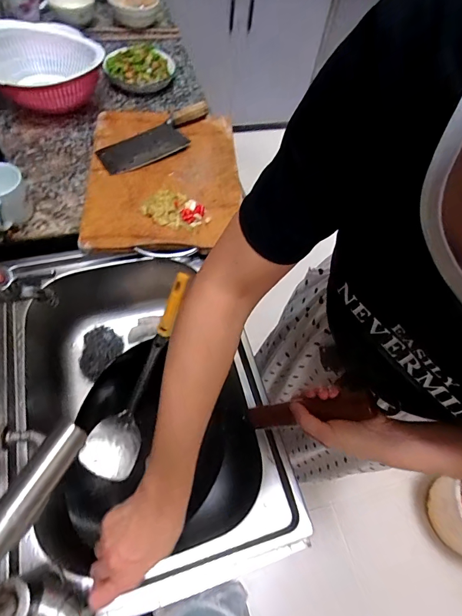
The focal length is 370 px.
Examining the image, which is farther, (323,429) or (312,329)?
(312,329)

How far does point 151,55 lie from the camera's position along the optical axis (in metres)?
0.899

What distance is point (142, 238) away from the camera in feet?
2.134

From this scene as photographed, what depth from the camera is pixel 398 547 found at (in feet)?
3.537

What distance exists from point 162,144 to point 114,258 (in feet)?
0.898

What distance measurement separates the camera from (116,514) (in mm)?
355

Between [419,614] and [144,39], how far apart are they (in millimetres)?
1764

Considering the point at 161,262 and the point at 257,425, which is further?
the point at 161,262

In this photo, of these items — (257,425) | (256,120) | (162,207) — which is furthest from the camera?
(256,120)

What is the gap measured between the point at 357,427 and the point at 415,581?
3.260ft

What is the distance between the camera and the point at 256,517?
49.5cm

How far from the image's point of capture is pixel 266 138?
6.548ft

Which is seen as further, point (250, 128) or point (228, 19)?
point (250, 128)

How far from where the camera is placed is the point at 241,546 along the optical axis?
47.3 cm

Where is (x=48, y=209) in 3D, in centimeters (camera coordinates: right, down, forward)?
(-33.6, -18.2, 68.8)

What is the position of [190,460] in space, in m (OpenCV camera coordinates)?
(-0.040, 0.150, 0.366)

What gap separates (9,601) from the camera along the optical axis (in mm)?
332

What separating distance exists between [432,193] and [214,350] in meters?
0.227

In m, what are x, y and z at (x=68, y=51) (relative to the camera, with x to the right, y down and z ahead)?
(-0.369, -0.583, 0.846)

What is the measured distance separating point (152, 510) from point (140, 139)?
688 millimetres

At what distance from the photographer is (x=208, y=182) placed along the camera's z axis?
74.0cm

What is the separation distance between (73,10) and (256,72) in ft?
3.238

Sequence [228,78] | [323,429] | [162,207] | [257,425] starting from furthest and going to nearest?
1. [228,78]
2. [162,207]
3. [257,425]
4. [323,429]
